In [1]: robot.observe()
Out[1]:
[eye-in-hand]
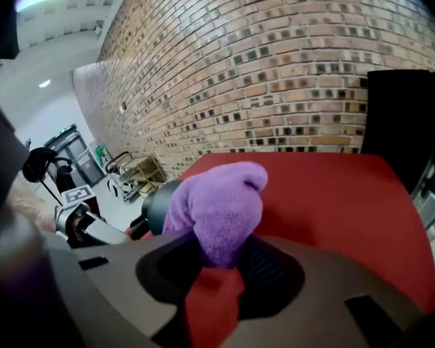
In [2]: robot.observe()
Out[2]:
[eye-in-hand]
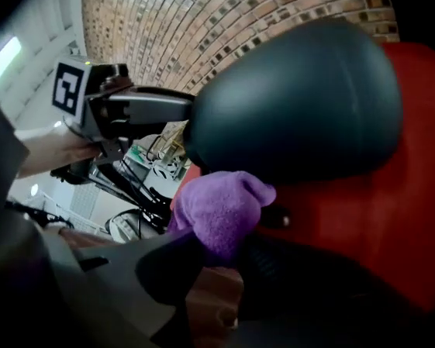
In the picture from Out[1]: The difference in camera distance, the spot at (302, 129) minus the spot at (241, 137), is -222 mm.
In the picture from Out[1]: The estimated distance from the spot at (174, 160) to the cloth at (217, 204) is 1365 mm.
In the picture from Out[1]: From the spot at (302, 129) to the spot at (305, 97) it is 172 mm.
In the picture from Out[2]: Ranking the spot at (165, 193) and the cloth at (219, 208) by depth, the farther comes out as the spot at (165, 193).
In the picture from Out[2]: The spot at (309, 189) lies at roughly 116 mm from the camera.
